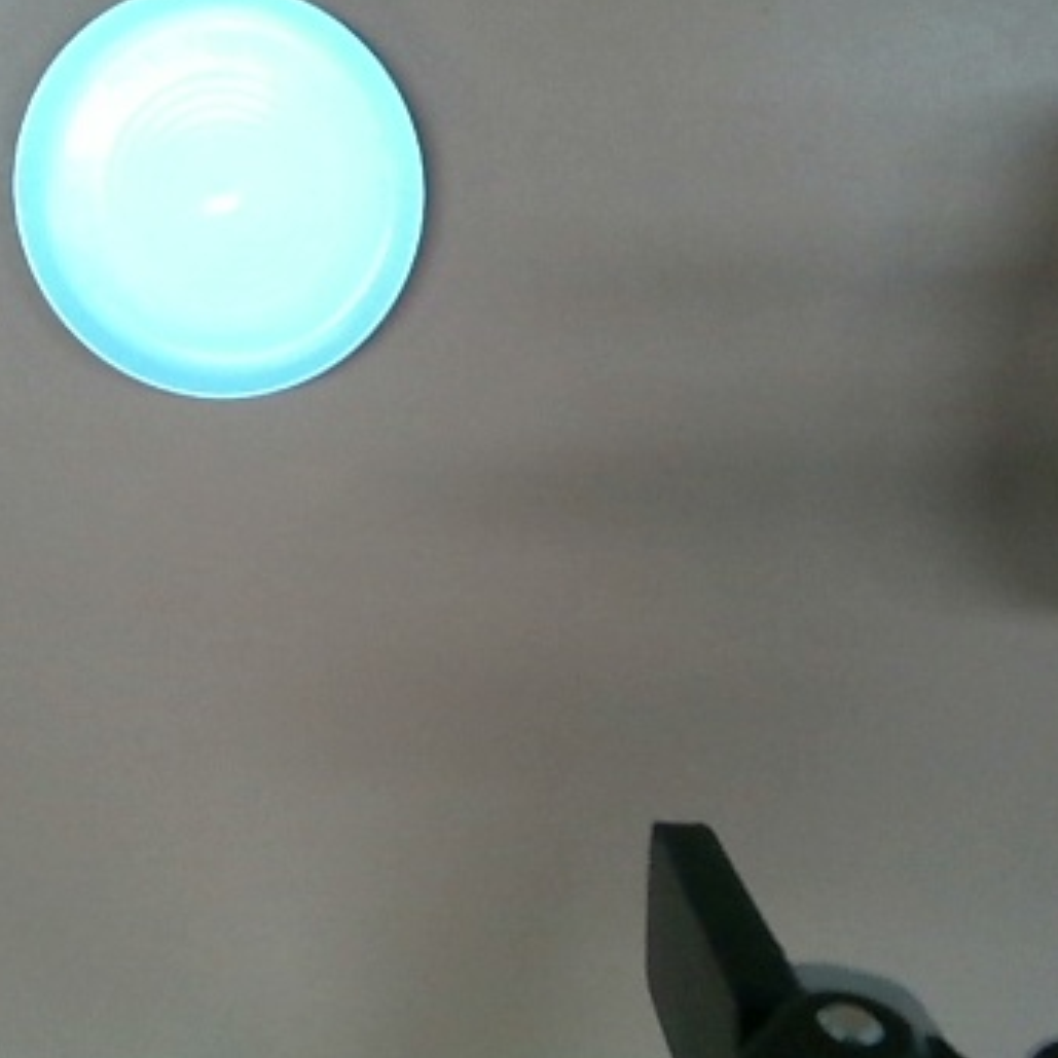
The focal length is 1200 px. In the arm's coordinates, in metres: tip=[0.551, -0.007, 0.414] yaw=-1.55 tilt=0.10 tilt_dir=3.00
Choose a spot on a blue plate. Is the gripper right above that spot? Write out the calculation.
Blue plate: pixel (220, 161)
Where the gripper would land: (363, 406)
Offset right in the image ≈ -0.064 m
Offset up in the image ≈ 0.116 m
Image right, in the arm's axes = (cos(yaw), sin(yaw)) = (cos(-1.55), sin(-1.55)) = (0.021, -1.000)
Image up, in the arm's axes = (-sin(yaw), cos(yaw)) = (1.000, 0.021)
Move = offset right · image right + offset up · image up = -0.064 · (0.021, -1.000) + 0.116 · (1.000, 0.021) = (0.115, 0.066) m
Goal = tip + move = (0.551, -0.007) + (0.115, 0.066) = (0.666, 0.059) m
Length of the move = √(0.115² + 0.066²) = 0.133 m
Lined up (within 0.02 m)? 0.133 ≥ 0.02, so no
